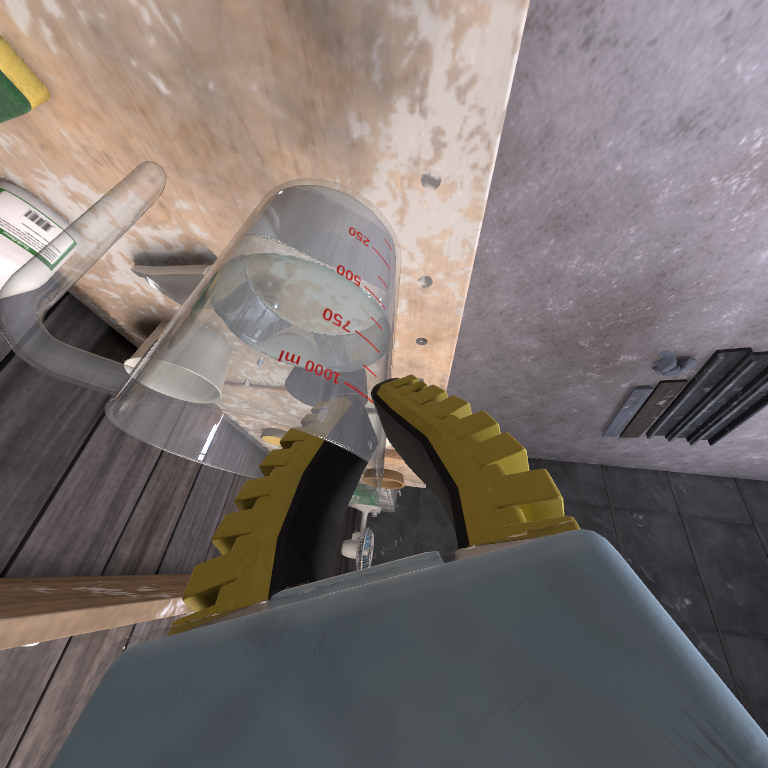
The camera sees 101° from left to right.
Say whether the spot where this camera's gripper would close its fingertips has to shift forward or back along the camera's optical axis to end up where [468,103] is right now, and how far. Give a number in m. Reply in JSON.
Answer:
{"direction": "forward", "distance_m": 0.101}

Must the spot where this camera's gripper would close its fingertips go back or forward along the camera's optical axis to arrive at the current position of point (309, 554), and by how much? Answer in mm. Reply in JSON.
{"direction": "back", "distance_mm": 54}

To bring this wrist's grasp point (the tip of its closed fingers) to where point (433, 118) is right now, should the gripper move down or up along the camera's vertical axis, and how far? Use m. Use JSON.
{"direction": "up", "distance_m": 0.228}

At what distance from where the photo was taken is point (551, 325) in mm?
1649

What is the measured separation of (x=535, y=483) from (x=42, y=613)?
1.609ft

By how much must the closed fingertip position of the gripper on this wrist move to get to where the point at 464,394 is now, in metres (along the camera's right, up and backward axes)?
(0.616, -0.065, -2.245)

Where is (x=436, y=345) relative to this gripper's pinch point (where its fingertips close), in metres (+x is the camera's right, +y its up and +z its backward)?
(0.089, 0.077, -0.362)

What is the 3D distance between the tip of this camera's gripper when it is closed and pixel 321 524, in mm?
53

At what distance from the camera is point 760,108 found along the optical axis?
2.797ft

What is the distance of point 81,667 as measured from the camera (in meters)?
0.573

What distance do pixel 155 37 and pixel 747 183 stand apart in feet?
5.201

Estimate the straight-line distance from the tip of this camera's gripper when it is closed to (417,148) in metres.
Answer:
0.257

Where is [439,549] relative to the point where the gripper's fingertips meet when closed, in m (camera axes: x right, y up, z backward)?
(0.533, -1.561, -2.852)

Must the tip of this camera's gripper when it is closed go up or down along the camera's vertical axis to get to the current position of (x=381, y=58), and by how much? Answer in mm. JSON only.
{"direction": "up", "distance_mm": 249}

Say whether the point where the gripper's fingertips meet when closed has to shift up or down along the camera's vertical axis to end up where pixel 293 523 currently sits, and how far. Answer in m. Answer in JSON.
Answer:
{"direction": "down", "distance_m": 0.021}

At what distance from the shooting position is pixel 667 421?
2.313 m

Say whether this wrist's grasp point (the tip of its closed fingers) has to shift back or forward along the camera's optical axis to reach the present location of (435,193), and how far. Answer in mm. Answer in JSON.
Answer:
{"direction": "forward", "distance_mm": 162}

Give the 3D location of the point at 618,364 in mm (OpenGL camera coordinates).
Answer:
(1385, 115, -1855)

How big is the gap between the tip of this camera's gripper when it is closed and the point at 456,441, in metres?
0.059

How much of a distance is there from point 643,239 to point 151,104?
5.061 ft
